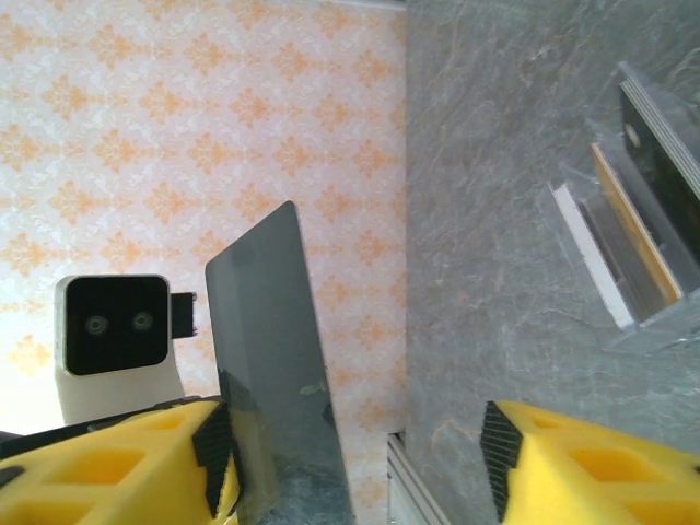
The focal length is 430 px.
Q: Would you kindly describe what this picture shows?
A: A gripper with yellow fingers is beside a dark, flat card, with a clear holder of upright flat pieces on a grey surface to the right and patterned wallpaper to the left.
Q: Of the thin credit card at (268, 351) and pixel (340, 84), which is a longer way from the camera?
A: Pixel (340, 84)
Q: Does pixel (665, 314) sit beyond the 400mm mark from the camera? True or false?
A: False
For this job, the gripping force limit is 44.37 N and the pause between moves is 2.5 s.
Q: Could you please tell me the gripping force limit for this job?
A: The gripping force limit is 44.37 N.
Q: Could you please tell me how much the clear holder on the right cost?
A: The photo can't show that.
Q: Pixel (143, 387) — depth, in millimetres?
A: 184mm
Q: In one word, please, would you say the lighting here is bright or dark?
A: Bright
